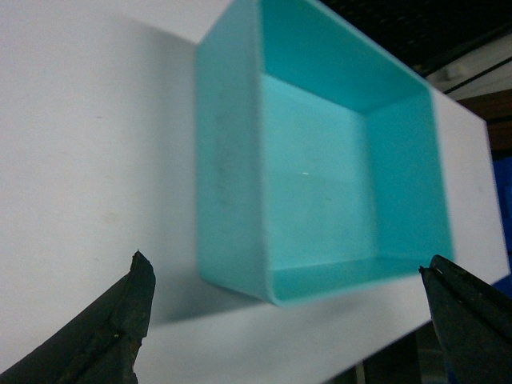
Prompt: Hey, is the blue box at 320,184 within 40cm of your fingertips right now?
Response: yes

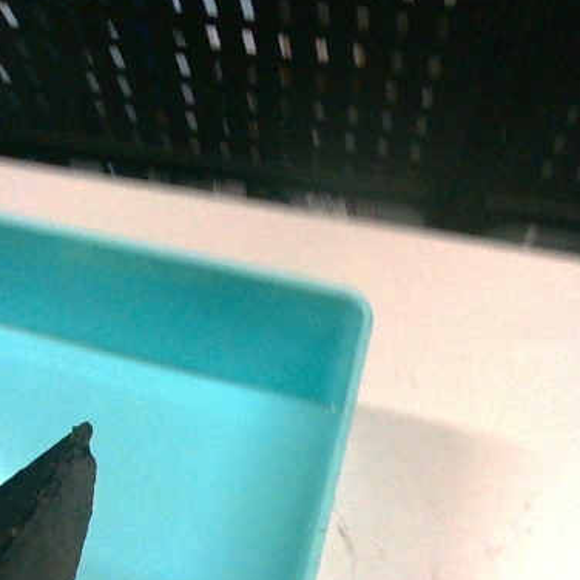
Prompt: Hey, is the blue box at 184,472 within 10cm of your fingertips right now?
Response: no

